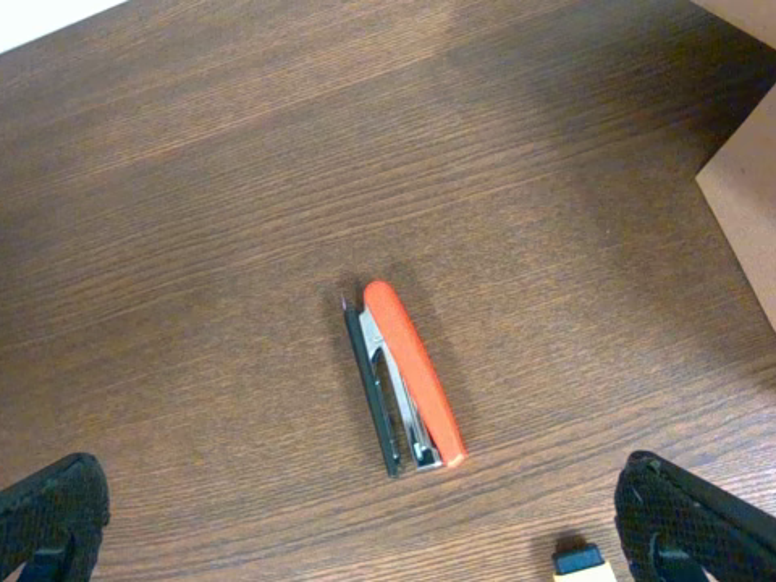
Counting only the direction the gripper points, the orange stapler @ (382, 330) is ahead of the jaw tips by 16.9 cm.
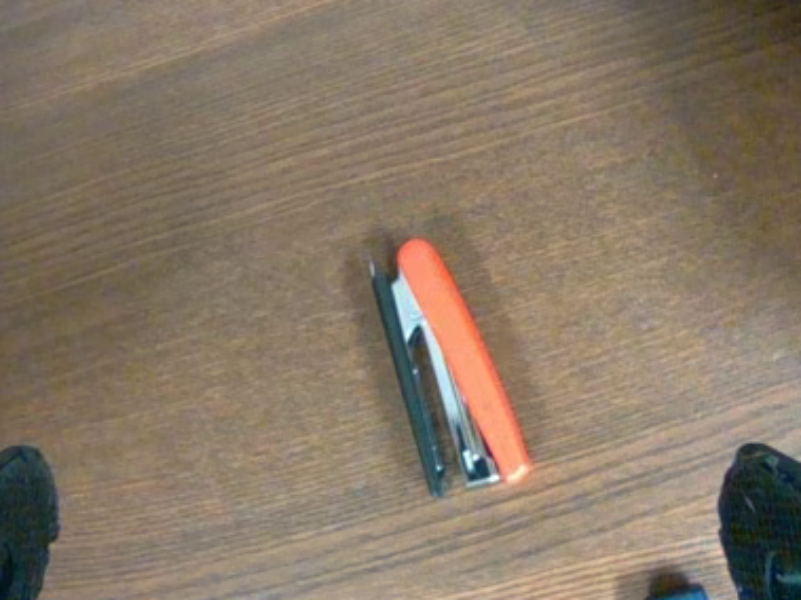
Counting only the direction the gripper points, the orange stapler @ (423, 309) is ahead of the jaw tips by 16.6 cm.
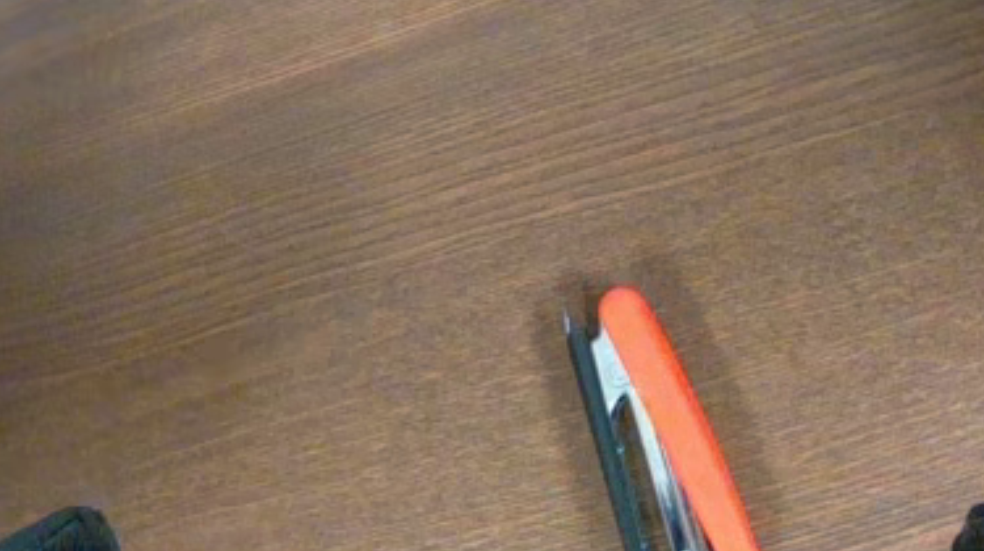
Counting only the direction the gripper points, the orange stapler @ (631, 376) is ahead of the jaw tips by 16.2 cm.
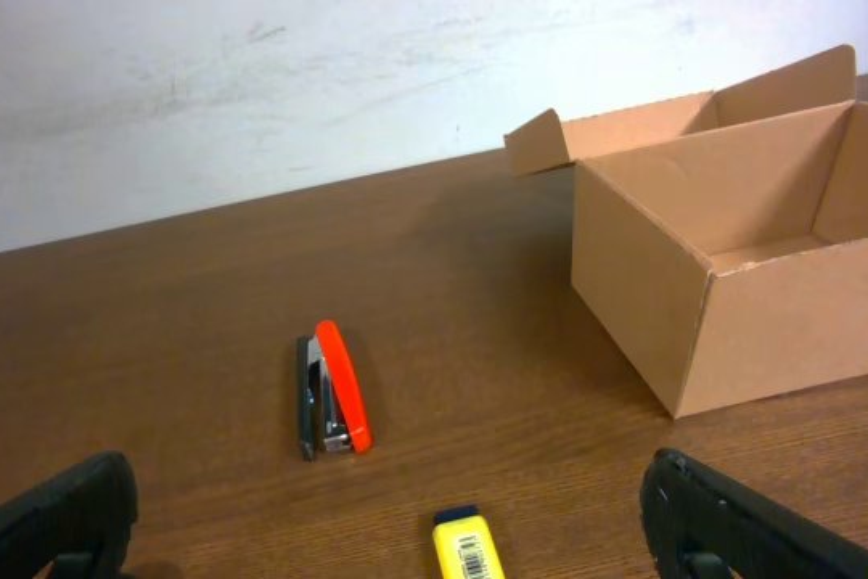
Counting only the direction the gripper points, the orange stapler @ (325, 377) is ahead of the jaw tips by 19.9 cm.
